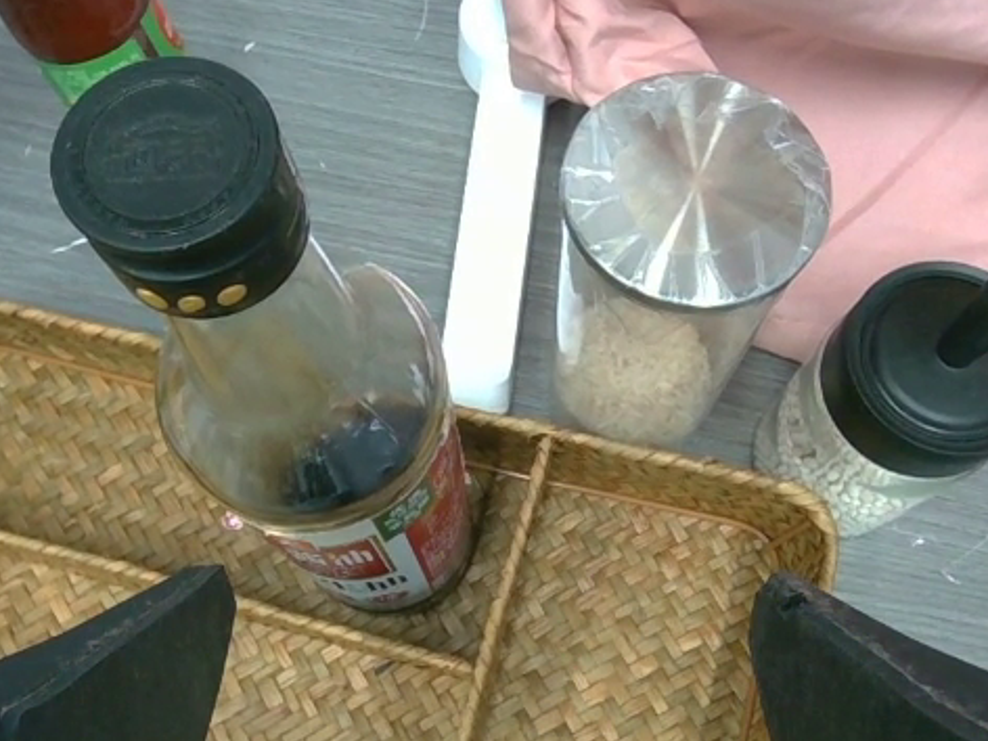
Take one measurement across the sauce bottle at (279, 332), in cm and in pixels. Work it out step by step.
Physical size ≈ 5.4 cm
Opposite edges: (160, 422), (362, 270)
Apparent size = √((362 − 160)² + (422 − 270)²) = 253 px
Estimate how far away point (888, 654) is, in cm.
10.3
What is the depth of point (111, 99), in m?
0.123
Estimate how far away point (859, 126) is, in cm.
39.1
